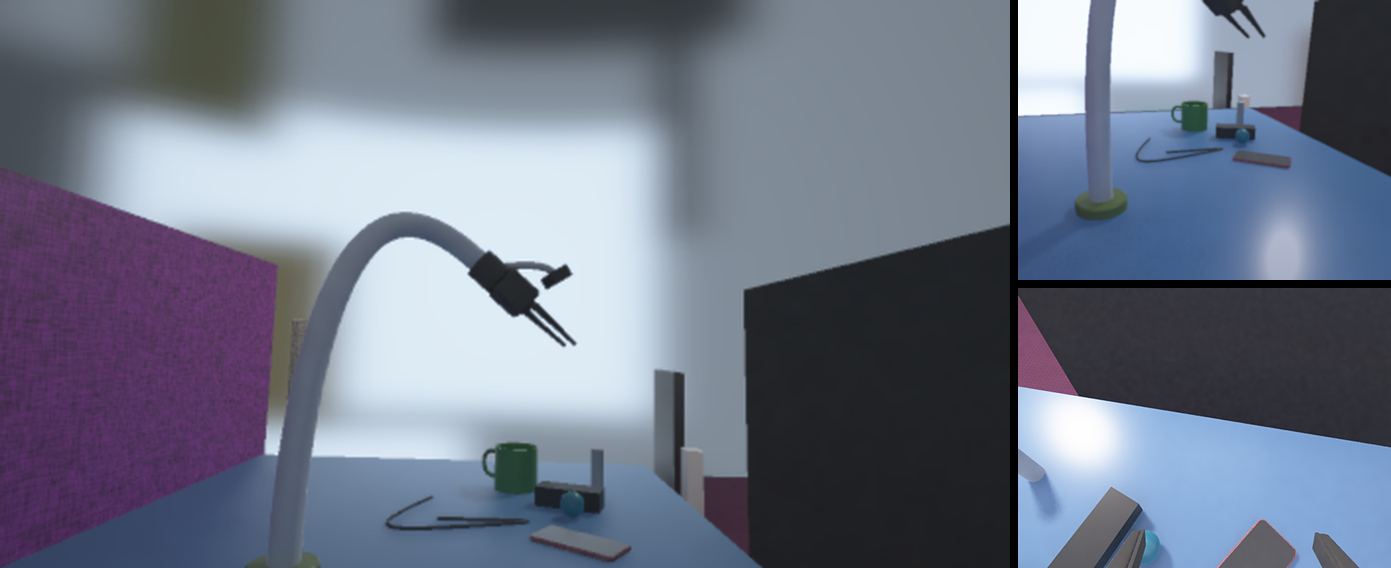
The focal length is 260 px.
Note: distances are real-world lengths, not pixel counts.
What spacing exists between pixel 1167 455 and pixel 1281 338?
41.4 centimetres

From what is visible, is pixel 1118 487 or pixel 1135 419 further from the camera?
pixel 1135 419

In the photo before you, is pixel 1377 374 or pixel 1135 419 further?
pixel 1377 374

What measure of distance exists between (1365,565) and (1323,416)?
0.563 meters

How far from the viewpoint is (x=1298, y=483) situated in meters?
0.427

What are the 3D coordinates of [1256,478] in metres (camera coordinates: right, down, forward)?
(0.088, 0.085, 0.429)

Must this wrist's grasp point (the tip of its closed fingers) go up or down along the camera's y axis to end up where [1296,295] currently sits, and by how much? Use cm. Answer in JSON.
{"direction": "up", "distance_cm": 32.1}

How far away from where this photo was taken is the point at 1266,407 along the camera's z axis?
2.828 feet

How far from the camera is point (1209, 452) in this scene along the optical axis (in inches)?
17.79

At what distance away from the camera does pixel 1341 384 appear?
721mm

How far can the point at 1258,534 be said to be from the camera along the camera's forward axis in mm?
375

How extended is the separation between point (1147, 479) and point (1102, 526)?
99 mm

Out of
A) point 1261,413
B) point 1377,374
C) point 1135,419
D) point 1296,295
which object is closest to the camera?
point 1135,419

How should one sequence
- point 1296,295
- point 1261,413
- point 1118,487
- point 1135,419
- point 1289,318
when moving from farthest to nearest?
point 1261,413
point 1289,318
point 1296,295
point 1135,419
point 1118,487

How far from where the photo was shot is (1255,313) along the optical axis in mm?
585

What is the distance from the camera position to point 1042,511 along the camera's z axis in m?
0.388

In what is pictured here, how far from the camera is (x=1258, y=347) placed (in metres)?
0.662

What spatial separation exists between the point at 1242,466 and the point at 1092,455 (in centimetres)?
26.0

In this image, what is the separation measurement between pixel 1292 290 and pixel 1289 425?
499mm

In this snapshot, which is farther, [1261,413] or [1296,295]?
[1261,413]

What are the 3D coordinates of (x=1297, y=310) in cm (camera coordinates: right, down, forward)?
(20.5, -25.8, 56.4)

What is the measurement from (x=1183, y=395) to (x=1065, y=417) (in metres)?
0.458

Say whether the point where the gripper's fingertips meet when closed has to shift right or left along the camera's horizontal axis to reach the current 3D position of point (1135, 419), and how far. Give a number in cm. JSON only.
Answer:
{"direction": "left", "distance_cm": 14.0}

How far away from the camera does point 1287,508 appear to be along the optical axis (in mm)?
405

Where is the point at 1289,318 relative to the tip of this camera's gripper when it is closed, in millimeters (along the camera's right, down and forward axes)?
(185, -292, 483)

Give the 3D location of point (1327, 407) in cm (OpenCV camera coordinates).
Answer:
(39.1, -6.4, 81.3)

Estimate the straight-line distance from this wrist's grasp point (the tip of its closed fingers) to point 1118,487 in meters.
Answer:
0.353
